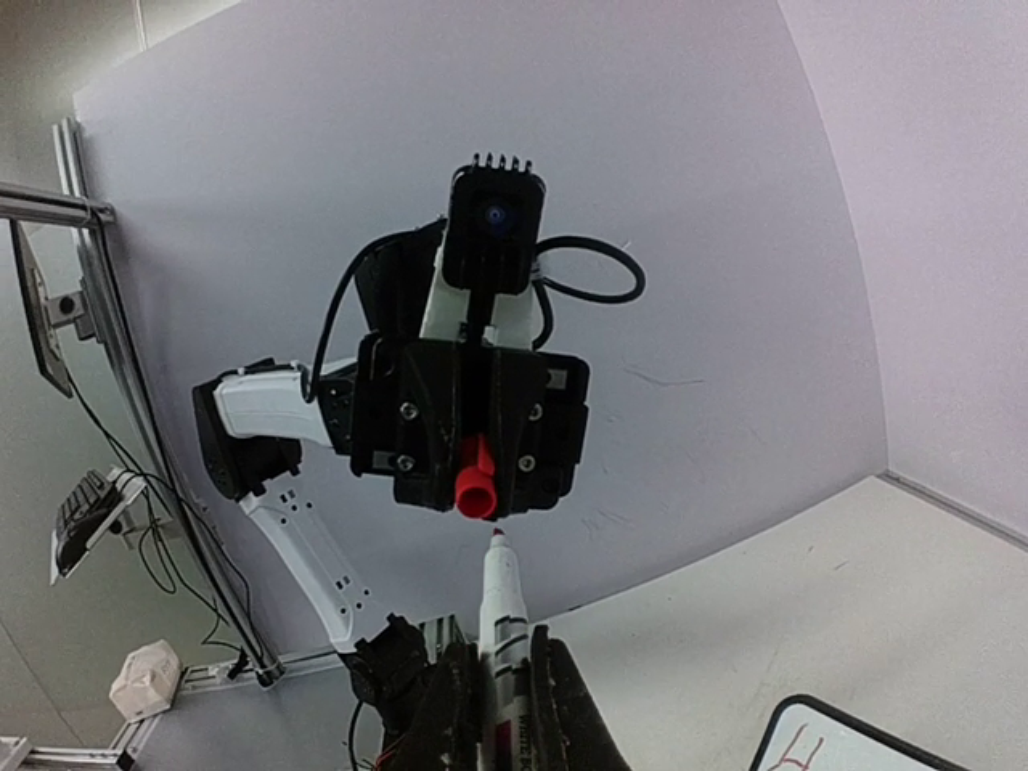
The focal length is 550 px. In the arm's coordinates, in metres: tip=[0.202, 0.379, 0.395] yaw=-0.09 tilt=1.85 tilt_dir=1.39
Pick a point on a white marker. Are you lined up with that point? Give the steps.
White marker: at (501, 617)
Going straight down, the gripper lands: below the image
Offset right in the image ≈ -0.001 m
Offset up in the image ≈ 0.007 m
Image right, in the arm's axes = (cos(yaw), sin(yaw)) = (cos(-0.09), sin(-0.09)) = (0.996, -0.090)
Image up, in the arm's axes = (-sin(yaw), cos(yaw)) = (0.090, 0.996)
Move = offset right × image right + offset up × image up = -0.001 × (0.996, -0.090) + 0.007 × (0.090, 0.996) = (0.000, 0.007) m
New position = tip + move = (0.202, 0.379) + (0.000, 0.007) = (0.202, 0.386) m
Length of the move = √(0.000² + 0.007²) = 0.007 m
Lined up (within 0.02 m)? 0.007 < 0.02, so yes
